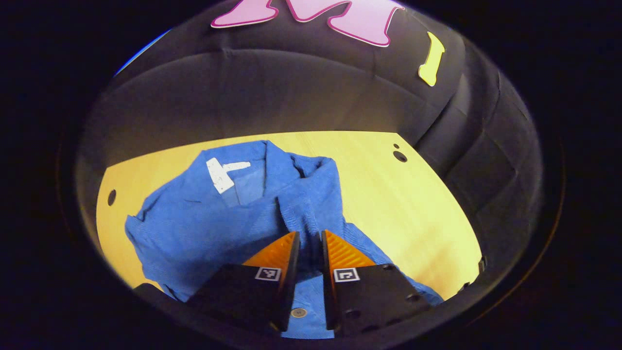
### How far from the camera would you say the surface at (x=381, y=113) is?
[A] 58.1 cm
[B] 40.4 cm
[B]

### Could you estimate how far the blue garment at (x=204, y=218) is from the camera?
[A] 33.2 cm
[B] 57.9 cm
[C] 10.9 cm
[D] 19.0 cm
[D]

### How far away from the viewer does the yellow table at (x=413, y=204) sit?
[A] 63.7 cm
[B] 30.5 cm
[B]

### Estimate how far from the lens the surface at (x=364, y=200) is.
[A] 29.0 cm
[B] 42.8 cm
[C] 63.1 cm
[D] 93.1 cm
[A]

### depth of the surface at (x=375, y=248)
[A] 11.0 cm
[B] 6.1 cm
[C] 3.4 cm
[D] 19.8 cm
[D]

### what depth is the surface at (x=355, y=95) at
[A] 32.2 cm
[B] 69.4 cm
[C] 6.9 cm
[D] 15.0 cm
[A]

